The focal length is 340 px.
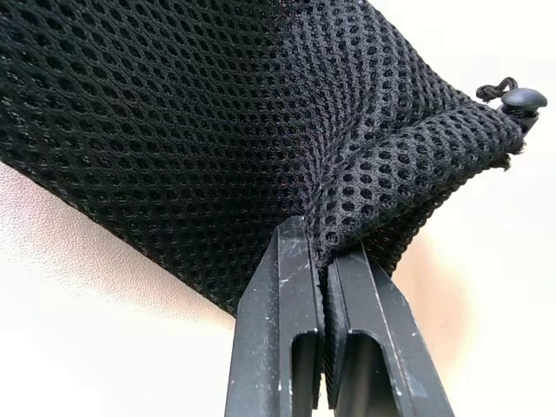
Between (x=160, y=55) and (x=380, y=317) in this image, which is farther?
(x=160, y=55)

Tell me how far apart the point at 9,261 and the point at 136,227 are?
5.7 cm

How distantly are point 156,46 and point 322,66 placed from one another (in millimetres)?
47

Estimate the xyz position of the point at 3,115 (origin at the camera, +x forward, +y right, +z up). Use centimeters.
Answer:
(6.6, -5.4, 1.8)

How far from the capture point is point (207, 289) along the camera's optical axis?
9.3 centimetres

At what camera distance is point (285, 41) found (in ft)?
0.355

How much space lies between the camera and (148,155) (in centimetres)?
8.3

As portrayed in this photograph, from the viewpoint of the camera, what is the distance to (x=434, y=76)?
0.280 ft

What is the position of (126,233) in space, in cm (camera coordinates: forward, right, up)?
(8.0, -3.6, -0.6)

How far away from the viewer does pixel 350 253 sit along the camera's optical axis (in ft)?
0.224

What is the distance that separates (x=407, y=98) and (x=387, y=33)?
0.020 m

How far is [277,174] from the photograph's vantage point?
0.110 m

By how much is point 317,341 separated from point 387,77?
62 mm

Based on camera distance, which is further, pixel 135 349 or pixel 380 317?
pixel 135 349

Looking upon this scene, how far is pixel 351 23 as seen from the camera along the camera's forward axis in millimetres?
91

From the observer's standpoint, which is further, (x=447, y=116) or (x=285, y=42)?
(x=285, y=42)

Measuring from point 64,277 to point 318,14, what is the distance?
4.58 inches

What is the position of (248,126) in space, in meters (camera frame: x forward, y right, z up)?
(0.108, -0.009, 0.026)

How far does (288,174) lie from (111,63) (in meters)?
0.057

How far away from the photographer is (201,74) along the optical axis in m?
0.101

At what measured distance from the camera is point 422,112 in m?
0.080
